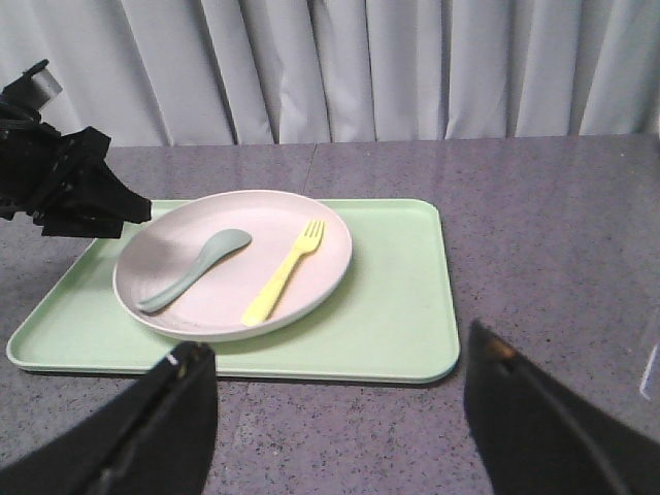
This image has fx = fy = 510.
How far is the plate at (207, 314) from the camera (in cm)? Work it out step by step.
True size ≈ 22.0 cm
Edge pixels: (116, 295), (350, 236)
Size in the image = sqrt((350 - 116)^2 + (295 - 236)^2) = 241 px
Distance = focal length * true size / size in the image = 510 * 22.0 / 241 = 46.6 cm
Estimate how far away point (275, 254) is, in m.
0.527
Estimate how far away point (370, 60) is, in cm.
71.9
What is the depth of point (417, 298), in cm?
46.0
